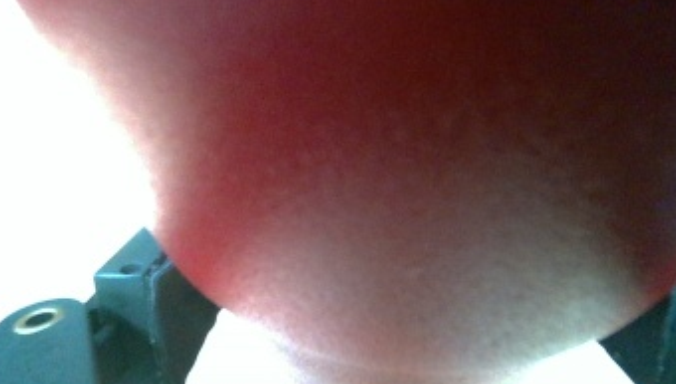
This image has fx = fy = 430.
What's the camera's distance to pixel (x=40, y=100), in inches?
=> Around 10.7in
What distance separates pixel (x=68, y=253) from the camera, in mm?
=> Around 201mm
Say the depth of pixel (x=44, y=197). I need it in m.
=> Around 0.221m
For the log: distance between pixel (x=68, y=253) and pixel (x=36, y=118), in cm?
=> Around 11.0cm
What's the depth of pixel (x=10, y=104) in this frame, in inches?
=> Around 10.6in
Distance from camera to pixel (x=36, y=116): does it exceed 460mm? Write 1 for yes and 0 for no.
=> 0
